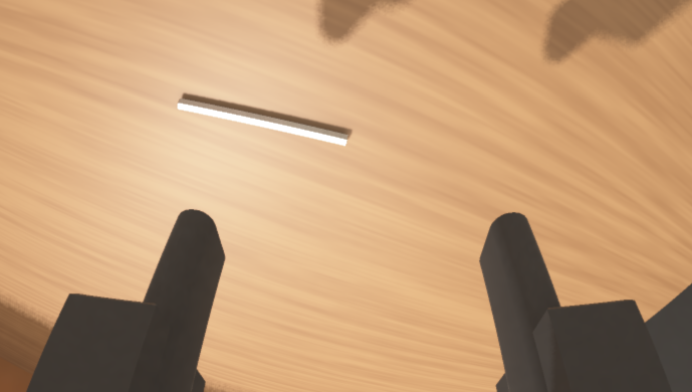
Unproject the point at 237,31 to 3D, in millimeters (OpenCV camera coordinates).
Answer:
(-36, -55, 125)

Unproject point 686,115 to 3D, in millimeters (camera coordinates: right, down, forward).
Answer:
(145, -34, 129)

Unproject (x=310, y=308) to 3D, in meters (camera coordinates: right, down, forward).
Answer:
(-0.019, 0.062, 0.219)

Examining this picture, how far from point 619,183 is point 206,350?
27.2cm

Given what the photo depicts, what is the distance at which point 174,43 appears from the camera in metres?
0.13

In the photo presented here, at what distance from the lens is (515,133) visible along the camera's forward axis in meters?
0.14

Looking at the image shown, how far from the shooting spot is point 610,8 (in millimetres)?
108

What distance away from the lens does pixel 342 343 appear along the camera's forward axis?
0.24 meters

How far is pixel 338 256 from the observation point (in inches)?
7.51

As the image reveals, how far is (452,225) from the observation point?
0.17 meters

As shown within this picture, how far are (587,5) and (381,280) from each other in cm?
15.3

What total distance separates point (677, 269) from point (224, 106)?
264mm

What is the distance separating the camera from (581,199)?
161mm

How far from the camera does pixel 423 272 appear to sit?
195mm

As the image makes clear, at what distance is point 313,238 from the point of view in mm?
184

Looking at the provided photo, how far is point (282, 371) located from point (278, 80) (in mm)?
217
